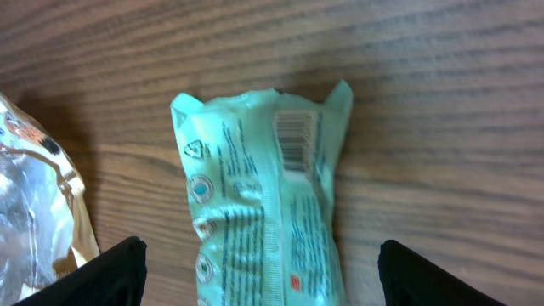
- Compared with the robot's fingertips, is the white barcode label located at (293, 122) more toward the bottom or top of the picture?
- The white barcode label located at (293, 122) is nearer the top of the picture than the robot's fingertips.
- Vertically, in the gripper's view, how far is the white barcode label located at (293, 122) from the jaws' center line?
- It's 0.035 m up.
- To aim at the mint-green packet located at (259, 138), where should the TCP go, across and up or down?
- Correction is 0.004 m to the left and 0.029 m up.
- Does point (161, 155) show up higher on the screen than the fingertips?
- Yes.
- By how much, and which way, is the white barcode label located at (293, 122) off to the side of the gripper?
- Maybe 0.010 m to the right.
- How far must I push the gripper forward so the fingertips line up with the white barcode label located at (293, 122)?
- That'd be 0.035 m.
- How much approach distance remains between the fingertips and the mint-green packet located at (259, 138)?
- Around 0.033 m forward.
